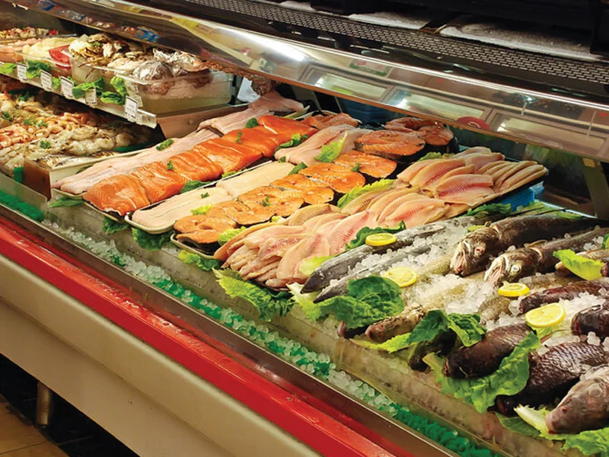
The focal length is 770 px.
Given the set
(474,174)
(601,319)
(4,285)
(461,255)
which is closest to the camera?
(601,319)

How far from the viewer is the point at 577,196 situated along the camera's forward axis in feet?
10.2

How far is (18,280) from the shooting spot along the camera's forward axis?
3.70 m

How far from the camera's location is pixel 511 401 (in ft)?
6.55

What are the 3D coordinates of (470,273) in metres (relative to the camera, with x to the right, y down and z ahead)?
(0.54, 0.15, 2.53)

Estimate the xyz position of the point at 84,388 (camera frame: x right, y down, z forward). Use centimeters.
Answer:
(-101, 73, 352)

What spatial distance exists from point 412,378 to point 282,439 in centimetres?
49

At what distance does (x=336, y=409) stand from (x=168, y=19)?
150 cm

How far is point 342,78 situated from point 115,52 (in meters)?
2.64

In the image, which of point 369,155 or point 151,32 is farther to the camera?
point 369,155

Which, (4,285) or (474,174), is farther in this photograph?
(4,285)

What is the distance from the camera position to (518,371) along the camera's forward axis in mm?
1973

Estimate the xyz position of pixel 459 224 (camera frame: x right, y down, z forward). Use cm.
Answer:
(58, -2, 291)

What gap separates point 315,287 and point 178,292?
28.6 inches

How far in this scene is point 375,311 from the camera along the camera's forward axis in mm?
2352

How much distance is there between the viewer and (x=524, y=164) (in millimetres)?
3303

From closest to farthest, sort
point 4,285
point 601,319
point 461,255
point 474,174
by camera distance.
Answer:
point 601,319 → point 461,255 → point 474,174 → point 4,285

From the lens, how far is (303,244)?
2797 millimetres

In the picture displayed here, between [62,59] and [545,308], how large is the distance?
3437 millimetres

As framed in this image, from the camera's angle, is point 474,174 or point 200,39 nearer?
point 200,39

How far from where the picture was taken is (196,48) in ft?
8.82

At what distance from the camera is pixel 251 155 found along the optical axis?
3.92 m

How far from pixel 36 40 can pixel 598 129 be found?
14.1 feet
